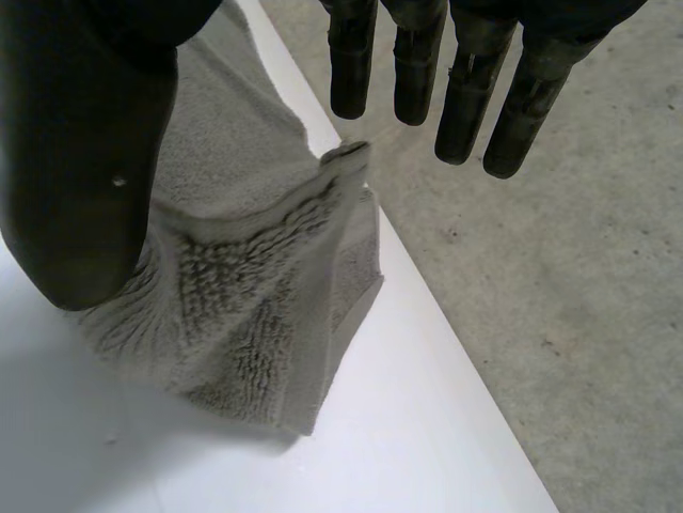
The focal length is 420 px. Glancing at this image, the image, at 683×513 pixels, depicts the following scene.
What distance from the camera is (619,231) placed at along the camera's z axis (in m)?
0.550

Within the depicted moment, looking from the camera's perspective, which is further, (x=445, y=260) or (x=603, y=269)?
(x=445, y=260)

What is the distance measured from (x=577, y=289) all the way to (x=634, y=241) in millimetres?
92

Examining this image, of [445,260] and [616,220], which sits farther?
[445,260]

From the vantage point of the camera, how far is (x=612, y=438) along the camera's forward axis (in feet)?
1.801

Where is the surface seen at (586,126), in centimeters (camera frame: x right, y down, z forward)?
(34.0, -17.3, 57.0)

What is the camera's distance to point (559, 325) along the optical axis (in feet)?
1.901

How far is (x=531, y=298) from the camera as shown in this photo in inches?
23.47

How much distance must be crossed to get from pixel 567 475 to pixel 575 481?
0.012 metres

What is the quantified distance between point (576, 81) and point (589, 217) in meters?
0.189

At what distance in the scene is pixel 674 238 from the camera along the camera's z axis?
524 millimetres

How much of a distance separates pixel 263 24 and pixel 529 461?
0.839 m

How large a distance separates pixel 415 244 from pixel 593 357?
0.291 metres

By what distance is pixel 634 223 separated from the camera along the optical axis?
0.543m

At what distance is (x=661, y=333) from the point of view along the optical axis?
52.8cm

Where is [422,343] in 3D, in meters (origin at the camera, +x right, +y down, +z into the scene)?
(0.109, 0.117, 0.544)

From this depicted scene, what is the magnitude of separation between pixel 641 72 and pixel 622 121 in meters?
0.065

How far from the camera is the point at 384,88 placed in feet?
2.305

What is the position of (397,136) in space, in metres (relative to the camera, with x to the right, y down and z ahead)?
(0.098, -0.191, 0.690)

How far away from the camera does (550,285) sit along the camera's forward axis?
0.586 m
